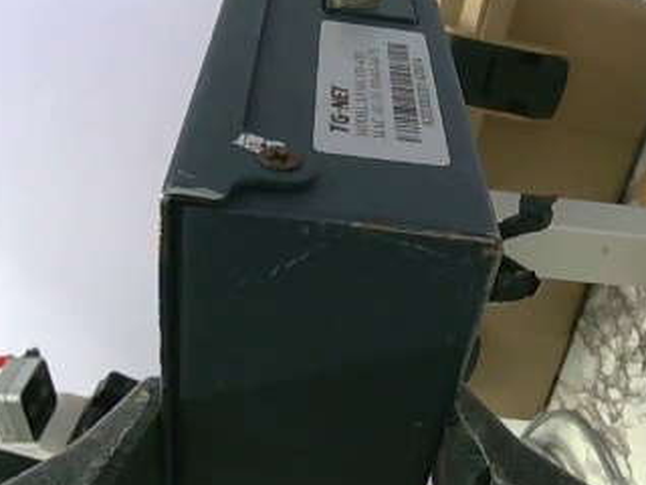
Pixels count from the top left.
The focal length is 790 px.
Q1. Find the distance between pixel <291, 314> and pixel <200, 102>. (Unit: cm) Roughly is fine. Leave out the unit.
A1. 3

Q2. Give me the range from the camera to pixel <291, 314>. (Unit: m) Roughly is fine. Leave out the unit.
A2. 0.11

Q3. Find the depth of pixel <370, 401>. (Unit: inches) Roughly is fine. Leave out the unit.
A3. 5

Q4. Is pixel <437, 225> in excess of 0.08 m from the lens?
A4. yes

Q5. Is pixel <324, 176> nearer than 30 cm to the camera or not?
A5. yes

